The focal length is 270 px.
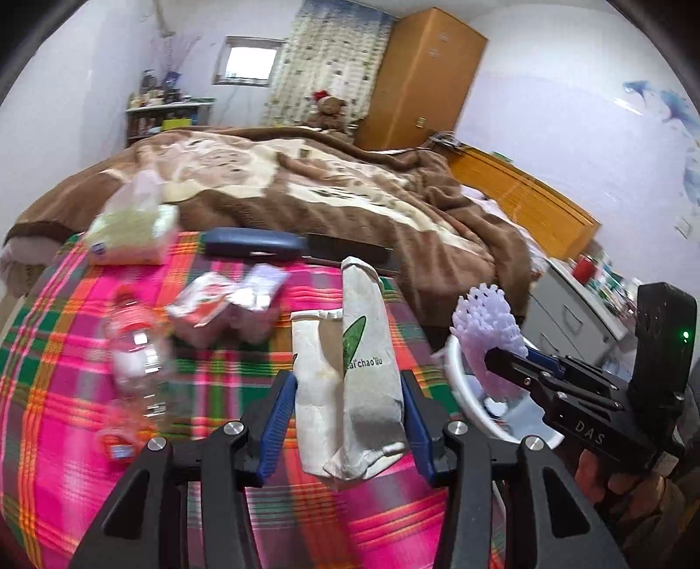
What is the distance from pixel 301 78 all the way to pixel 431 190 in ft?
5.919

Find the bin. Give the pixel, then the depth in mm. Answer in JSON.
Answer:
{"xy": [455, 372], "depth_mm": 296}

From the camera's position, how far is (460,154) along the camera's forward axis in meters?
1.530

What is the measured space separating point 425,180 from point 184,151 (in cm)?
115.8

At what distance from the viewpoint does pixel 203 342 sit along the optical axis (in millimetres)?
227

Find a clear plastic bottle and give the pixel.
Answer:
[136,350]

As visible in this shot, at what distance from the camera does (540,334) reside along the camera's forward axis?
771mm

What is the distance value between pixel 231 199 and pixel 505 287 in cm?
80.0

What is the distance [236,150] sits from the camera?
0.951m

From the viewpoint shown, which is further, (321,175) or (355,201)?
(321,175)

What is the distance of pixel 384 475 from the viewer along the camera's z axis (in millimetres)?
192

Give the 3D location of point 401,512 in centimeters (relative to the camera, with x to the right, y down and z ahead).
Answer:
(4.3, 16.5, 16.7)

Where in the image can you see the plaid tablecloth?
[66,385]

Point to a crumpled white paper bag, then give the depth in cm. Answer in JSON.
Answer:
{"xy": [350, 350], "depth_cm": 9.5}

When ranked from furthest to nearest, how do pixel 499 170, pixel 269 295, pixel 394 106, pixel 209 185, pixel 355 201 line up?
pixel 394 106
pixel 499 170
pixel 355 201
pixel 209 185
pixel 269 295

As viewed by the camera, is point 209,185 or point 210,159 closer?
point 209,185

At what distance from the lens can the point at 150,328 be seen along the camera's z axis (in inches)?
6.95

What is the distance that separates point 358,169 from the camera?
45.29 inches

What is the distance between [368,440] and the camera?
8.8 cm

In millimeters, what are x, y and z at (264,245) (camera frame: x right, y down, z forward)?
(-114, -84, 349)

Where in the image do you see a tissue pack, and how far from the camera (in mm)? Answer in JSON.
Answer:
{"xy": [131, 237], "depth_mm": 255}

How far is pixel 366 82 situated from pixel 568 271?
7.484ft

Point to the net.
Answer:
(486,337)
